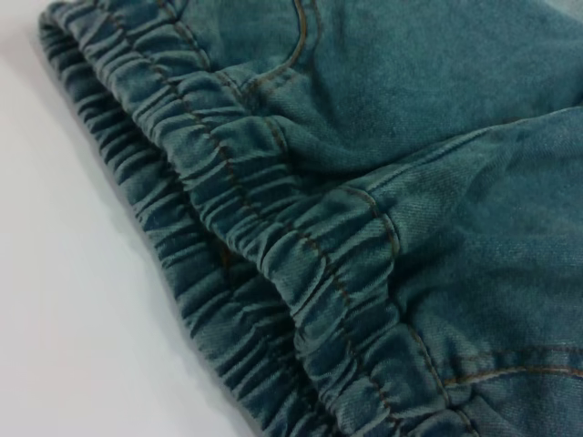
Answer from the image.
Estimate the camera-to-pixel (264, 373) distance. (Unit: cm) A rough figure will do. I'd estimate 18 cm.
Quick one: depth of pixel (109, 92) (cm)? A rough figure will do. Close to 21 cm.
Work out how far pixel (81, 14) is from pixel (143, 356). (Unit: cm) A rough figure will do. Somewhere around 12 cm.
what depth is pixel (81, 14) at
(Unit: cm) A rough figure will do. Looks like 20 cm.
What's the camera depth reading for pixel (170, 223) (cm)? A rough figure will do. It's roughly 19 cm from the lens.
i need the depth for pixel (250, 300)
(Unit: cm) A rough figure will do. 19 cm, roughly.
